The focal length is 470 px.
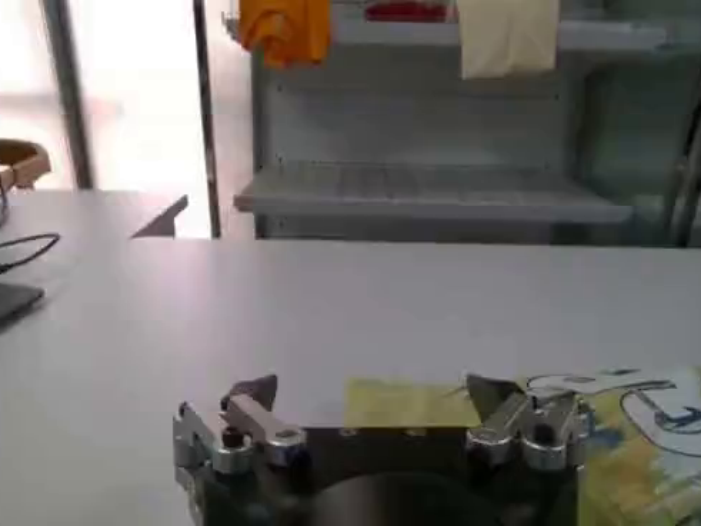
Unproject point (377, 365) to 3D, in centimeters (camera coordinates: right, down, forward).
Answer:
(2.0, 7.7, 35.4)

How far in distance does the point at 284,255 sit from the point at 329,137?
0.880m

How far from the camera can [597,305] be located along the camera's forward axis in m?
0.458

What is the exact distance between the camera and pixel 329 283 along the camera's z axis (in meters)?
0.486

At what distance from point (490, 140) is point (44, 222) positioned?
44.92 inches

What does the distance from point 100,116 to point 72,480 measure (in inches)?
65.20

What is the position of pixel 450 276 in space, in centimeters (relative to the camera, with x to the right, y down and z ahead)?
(10.9, 1.5, 51.5)

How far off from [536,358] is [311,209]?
29.84 inches

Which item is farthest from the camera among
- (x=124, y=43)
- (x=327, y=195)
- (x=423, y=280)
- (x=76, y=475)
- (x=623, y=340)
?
(x=124, y=43)

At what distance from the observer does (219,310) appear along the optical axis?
0.426 meters

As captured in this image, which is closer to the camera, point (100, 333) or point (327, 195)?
point (100, 333)

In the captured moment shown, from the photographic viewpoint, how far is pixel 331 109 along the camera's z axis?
1337mm

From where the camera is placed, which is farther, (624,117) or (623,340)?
(624,117)

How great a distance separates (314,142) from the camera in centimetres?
137.1

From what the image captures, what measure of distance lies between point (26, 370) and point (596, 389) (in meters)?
0.402

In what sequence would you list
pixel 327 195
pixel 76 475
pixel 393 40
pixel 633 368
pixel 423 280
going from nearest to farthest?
pixel 76 475
pixel 633 368
pixel 423 280
pixel 393 40
pixel 327 195

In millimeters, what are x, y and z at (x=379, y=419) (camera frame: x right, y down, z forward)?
(18, 98, 296)

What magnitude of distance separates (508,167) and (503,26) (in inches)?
21.08

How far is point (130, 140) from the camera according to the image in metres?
1.633

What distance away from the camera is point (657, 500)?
23.8cm

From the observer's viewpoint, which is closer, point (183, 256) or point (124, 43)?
point (183, 256)

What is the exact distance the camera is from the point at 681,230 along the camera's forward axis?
3.145 feet

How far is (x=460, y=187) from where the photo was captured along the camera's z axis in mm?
1200
